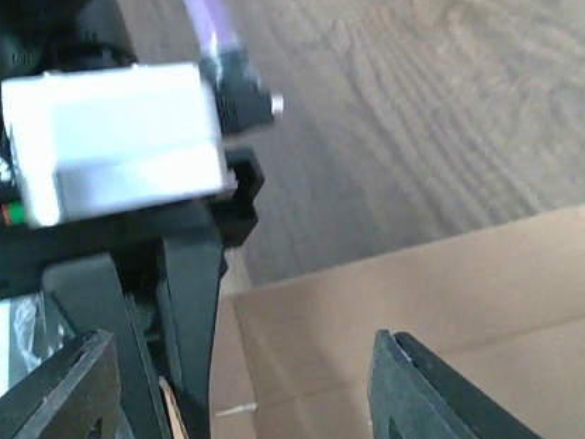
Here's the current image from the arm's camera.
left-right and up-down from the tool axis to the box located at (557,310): Right 153mm and down 103mm.
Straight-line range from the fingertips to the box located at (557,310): 231mm.
